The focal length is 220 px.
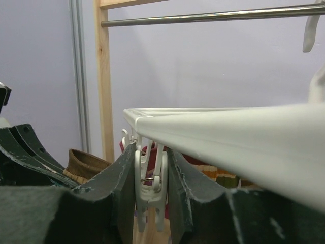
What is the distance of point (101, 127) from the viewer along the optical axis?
1.456 feet

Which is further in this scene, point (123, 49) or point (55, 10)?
point (55, 10)

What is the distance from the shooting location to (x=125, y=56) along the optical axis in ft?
2.063

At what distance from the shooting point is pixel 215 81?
1.677 ft

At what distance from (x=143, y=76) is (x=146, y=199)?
1.714ft

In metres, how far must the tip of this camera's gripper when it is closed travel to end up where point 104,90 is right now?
0.308

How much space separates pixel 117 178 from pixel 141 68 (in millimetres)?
554

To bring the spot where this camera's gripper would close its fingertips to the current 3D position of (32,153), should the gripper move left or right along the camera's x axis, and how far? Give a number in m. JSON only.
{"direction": "left", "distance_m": 0.137}

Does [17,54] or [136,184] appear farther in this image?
[17,54]

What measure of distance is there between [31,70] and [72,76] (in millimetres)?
140

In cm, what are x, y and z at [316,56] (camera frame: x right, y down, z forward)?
(26.8, -11.4, 39.2)

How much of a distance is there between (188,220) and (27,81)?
777 mm

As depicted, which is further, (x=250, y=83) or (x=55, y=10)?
(x=55, y=10)

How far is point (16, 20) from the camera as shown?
0.627 metres

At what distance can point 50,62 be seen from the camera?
2.379 feet

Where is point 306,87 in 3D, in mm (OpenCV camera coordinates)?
(268, -64, 416)

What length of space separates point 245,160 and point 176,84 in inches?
19.97

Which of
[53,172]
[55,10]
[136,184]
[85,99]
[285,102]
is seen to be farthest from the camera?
[85,99]

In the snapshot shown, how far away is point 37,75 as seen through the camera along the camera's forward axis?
0.703 metres

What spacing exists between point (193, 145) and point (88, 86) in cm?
78.2

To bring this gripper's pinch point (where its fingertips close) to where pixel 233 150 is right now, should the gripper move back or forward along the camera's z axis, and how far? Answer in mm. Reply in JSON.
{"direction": "back", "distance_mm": 73}

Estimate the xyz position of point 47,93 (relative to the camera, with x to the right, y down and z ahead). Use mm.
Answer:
(-399, -97, 739)

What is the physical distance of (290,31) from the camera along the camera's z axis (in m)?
0.407

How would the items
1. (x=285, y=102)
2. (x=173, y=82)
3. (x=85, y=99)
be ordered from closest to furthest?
(x=285, y=102)
(x=173, y=82)
(x=85, y=99)

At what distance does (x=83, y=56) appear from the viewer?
777mm

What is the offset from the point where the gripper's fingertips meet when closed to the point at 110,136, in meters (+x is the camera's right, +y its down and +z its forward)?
(-0.102, 0.014, 0.307)

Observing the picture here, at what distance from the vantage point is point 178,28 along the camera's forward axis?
527mm
